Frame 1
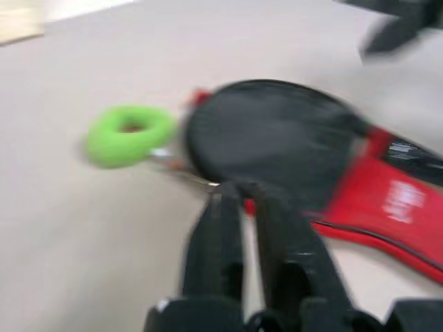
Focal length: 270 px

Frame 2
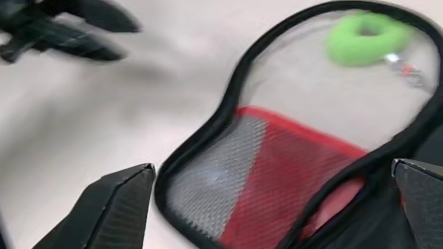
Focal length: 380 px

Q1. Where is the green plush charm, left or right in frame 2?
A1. Right.

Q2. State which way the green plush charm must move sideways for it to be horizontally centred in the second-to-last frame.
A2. Right.

